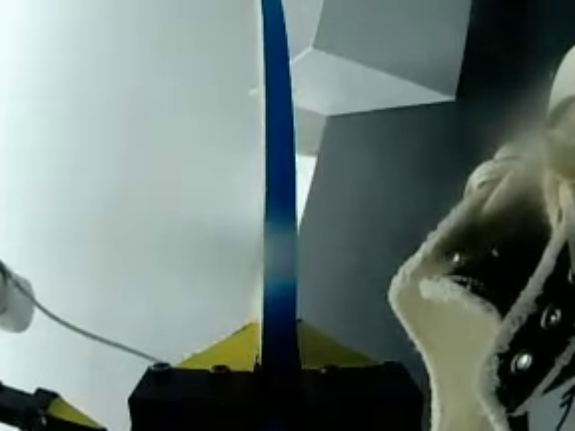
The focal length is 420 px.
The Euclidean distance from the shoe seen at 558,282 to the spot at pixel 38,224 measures 1.68 metres.
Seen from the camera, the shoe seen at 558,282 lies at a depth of 0.13 metres.
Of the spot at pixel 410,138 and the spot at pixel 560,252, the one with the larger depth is the spot at pixel 410,138.
